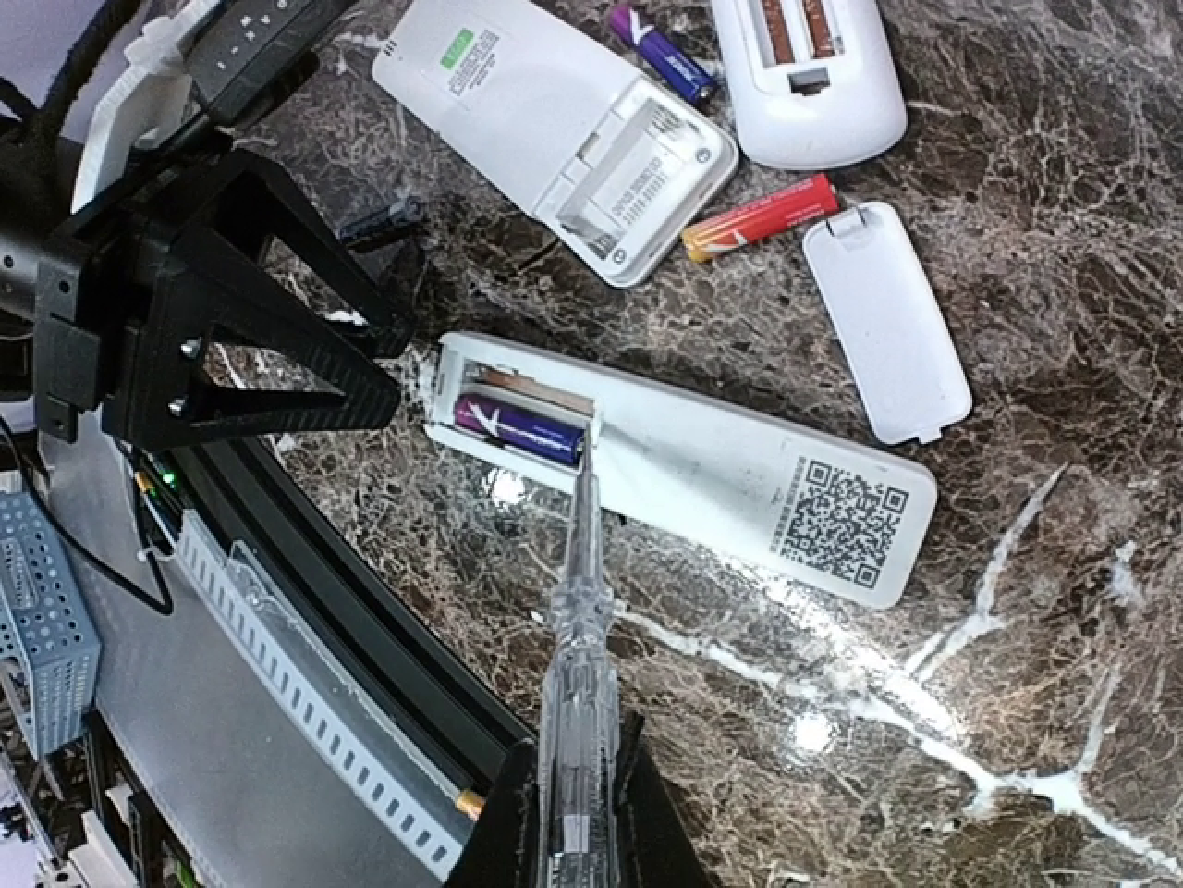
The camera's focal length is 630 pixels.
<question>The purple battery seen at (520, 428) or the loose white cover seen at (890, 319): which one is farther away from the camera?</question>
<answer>the purple battery</answer>
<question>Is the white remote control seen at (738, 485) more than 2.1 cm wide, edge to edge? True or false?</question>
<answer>true</answer>
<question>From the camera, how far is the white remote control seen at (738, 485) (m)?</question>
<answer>0.152 m</answer>
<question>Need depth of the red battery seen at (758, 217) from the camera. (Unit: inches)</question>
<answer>6.0 in</answer>
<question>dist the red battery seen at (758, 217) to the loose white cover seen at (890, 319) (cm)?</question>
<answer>4.3 cm</answer>
